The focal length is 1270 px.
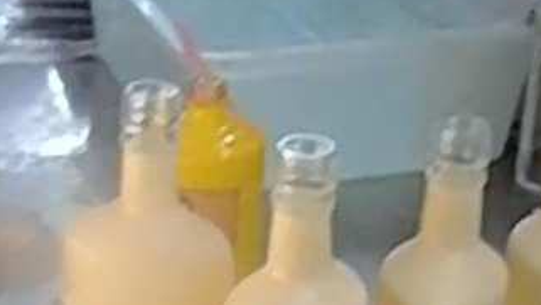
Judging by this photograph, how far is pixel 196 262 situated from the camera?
69.4 centimetres

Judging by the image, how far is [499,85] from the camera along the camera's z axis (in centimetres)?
117.4

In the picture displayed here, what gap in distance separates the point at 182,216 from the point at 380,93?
0.474 m

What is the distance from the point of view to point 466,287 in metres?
0.666

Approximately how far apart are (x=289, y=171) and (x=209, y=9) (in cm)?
86.9

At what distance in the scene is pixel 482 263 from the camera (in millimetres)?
673

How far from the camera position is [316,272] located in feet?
2.093

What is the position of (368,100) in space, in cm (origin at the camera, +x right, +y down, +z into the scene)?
(8.7, -4.7, 113.4)

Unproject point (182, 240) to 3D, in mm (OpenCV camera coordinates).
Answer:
(-47, 48, 693)

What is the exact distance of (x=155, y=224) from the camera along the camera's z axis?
2.277 feet

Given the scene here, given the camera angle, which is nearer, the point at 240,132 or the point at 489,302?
the point at 489,302

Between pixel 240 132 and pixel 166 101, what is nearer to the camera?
pixel 166 101

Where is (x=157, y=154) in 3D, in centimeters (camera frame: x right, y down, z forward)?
(-6.1, 0.1, 69.1)

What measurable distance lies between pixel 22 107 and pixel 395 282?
0.780m

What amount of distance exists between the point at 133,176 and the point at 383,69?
481 millimetres

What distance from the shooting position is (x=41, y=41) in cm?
154.1

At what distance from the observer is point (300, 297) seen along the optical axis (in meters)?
0.633

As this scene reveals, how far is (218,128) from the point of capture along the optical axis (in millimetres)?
856

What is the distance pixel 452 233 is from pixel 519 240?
0.068 m

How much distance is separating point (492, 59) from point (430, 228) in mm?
514
